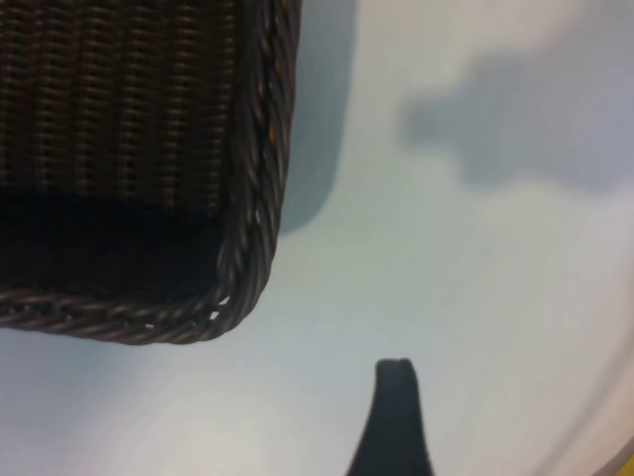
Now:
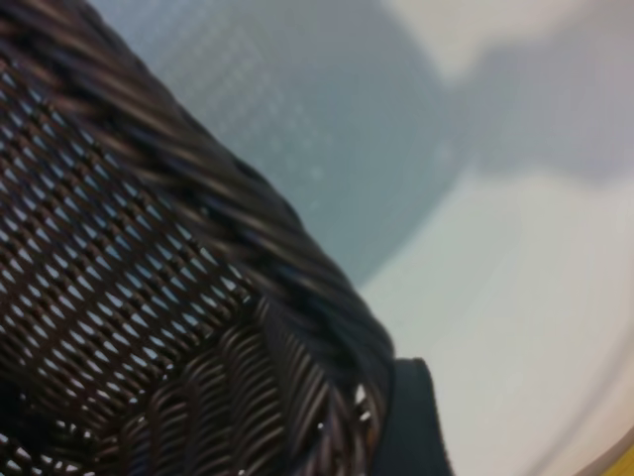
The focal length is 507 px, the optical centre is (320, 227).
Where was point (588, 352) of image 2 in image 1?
[588, 361]
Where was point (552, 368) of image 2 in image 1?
[552, 377]
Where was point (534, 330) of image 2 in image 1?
[534, 339]
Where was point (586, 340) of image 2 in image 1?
[586, 349]
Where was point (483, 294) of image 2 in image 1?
[483, 303]
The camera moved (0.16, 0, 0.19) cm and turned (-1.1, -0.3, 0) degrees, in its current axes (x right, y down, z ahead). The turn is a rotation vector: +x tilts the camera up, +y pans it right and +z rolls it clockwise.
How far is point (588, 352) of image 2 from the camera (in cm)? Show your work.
Same point in image 1: (588, 361)
Lens distortion: small
Corrected for the turn = (588, 361) rotated by (1.1, 0.3, 0) degrees = (590, 351)
Parallax in x = 590 − 588 = 2 px, too small to triangulate
Depth by eye ≈ 27.4 cm
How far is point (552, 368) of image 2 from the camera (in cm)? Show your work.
Same point in image 1: (552, 377)
Lens distortion: small
Corrected for the turn = (552, 377) rotated by (1.1, 0.3, 0) degrees = (554, 367)
Parallax in x = 554 − 552 = 2 px, too small to triangulate
Depth by eye ≈ 27.4 cm
